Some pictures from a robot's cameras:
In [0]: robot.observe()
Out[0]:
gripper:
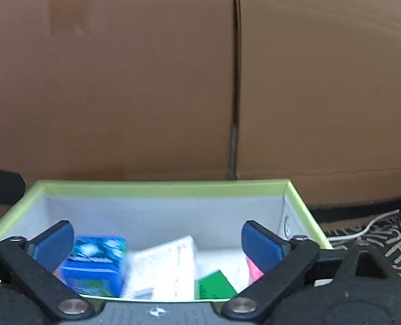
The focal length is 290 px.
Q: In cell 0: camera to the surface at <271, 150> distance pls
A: That's 0.350 m.
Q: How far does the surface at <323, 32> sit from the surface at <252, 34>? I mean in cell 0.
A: About 0.100 m, straight-line.
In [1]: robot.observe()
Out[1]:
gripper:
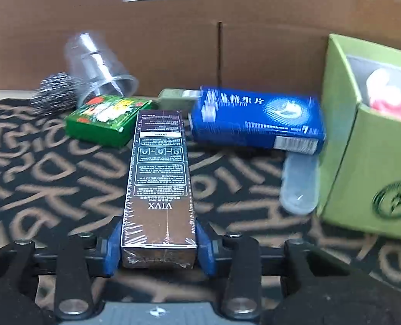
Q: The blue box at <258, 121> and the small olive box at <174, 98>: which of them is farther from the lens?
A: The more distant is the small olive box.
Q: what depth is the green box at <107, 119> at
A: That's 0.240 m.
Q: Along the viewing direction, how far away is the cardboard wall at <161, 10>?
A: Close to 0.263 m.
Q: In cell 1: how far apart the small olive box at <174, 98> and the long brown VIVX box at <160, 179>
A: Roughly 0.150 m in a straight line.
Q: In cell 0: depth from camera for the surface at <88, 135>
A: 0.301 m, roughly.
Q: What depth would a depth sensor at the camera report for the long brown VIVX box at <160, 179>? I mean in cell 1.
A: The long brown VIVX box at <160, 179> sits about 0.150 m away.
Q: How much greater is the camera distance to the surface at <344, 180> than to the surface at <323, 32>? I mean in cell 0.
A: My estimate is 0.079 m.
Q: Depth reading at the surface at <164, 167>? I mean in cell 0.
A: Approximately 0.332 m.
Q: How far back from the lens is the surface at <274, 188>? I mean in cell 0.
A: I'd estimate 0.309 m.
